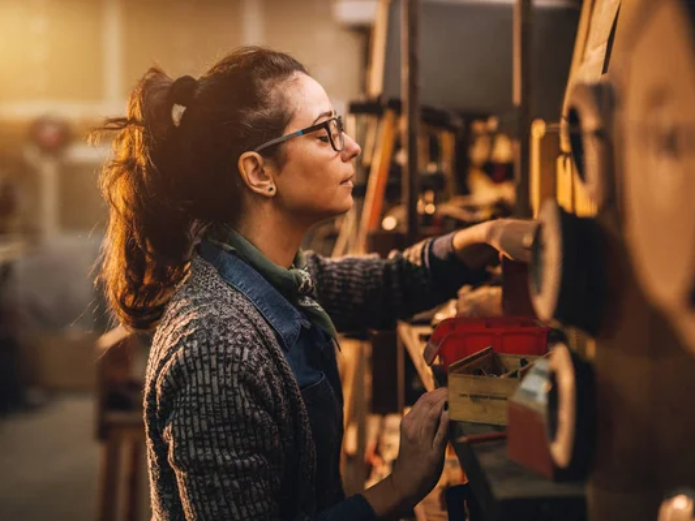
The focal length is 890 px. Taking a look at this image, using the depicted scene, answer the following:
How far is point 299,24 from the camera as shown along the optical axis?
9.00 m

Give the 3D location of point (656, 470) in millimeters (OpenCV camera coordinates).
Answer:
(292, 199, 837)

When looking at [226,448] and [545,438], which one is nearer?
[545,438]

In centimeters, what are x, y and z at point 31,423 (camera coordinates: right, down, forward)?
(-211, 109, 598)

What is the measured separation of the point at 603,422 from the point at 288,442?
2.38 ft

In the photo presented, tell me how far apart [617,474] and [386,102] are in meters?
2.07

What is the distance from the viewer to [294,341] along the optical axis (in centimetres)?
164

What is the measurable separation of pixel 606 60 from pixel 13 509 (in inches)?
157

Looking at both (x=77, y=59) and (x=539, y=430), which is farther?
(x=77, y=59)

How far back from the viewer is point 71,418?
6101mm

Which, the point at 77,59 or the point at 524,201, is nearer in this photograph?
the point at 524,201

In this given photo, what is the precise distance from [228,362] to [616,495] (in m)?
0.72

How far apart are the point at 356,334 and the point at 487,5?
4.52ft

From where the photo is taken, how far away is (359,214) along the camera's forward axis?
3388mm

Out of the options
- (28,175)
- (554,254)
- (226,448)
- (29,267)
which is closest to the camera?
(554,254)

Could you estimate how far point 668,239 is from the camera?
28.8 inches

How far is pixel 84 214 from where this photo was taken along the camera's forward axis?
9.13 m

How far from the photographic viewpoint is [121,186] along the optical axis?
5.94 feet

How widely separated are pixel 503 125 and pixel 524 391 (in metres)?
1.96

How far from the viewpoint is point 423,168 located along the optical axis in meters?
3.16

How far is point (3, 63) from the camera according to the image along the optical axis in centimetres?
896

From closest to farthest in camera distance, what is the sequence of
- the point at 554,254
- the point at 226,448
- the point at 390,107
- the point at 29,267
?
the point at 554,254 < the point at 226,448 < the point at 390,107 < the point at 29,267

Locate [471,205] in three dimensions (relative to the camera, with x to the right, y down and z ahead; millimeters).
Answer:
(409, -183, 2936)
